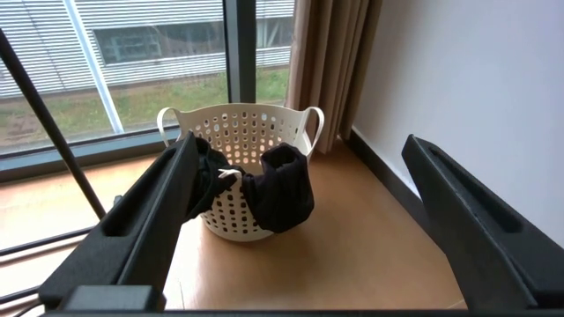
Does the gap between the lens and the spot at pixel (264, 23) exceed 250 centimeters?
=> No.
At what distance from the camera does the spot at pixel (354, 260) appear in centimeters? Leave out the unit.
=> 91.7
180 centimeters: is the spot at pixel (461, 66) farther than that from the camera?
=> No.
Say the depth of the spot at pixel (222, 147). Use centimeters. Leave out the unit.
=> 105.0
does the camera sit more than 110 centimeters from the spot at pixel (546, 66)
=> No.
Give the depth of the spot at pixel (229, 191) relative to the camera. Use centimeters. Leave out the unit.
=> 74.3
